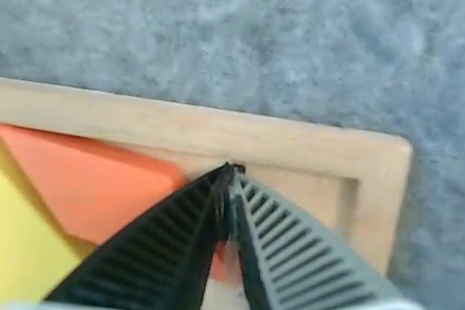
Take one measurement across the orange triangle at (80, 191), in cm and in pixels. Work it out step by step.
True size ≈ 2.8 cm
Edges: (69, 234), (94, 141)
Size in pixels = √((94 − 69)² + (234 − 141)²) = 96 px
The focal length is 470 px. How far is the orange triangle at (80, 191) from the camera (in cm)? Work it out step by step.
Distance = focal length × true size ÷ size in pixels = 470 × 2.8 ÷ 96 = 13.7 cm
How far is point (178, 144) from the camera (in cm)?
12.0
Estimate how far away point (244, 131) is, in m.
0.115
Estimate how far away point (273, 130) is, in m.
0.114
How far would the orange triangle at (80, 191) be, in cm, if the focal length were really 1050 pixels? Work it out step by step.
Distance = focal length × true size ÷ size in pixels = 1050 × 2.8 ÷ 96 = 30.6 cm
